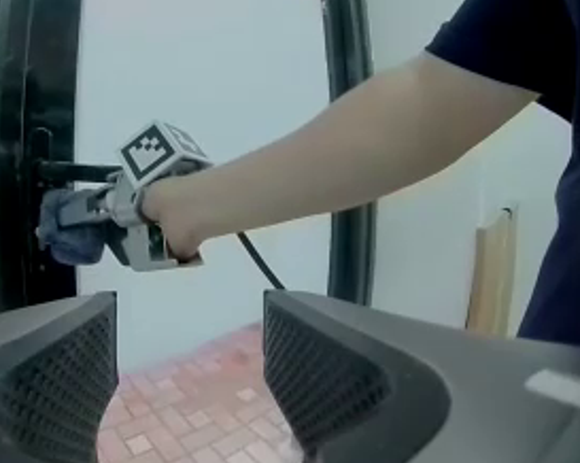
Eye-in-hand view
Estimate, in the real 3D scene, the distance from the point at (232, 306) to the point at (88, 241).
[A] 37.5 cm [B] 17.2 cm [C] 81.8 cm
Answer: A
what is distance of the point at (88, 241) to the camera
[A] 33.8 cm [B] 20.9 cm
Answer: A
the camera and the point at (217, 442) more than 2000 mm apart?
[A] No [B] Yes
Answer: A
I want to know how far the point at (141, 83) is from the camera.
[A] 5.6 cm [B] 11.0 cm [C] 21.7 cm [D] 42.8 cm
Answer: D
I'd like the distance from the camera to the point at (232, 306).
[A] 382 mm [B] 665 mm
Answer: B
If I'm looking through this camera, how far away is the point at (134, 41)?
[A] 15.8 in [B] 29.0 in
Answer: A
